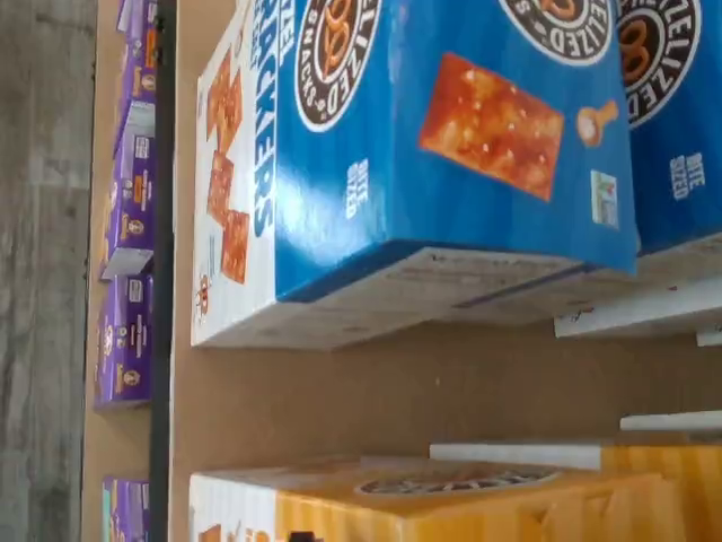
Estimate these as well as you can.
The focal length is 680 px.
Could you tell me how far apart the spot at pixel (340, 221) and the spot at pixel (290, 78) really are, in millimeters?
71 millimeters.

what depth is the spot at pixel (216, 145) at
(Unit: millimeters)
301 millimeters.

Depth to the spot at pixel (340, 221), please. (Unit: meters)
0.170 meters.

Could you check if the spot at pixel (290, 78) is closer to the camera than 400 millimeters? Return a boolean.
True

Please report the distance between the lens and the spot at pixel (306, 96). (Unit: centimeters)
20.4 centimeters.

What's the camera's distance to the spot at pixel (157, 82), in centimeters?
41.0 centimeters.

